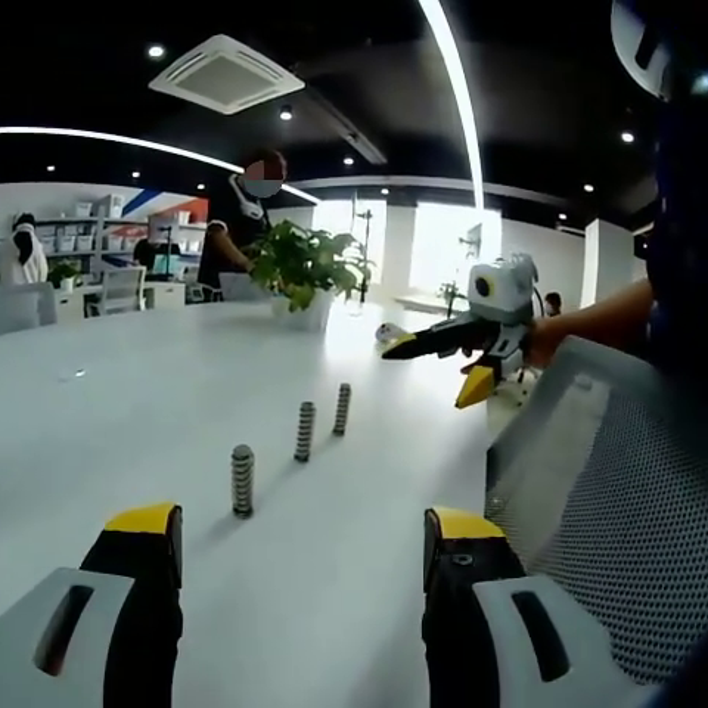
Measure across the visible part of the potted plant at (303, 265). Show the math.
Physical span ≈ 27.0 cm
Endpoints: (270, 232), (334, 296)
Span in the image = √((334 - 270)² + (296 - 232)²) = 91 px
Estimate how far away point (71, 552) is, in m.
0.136
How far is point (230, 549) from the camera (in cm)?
18.0
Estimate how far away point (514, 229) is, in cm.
368.8
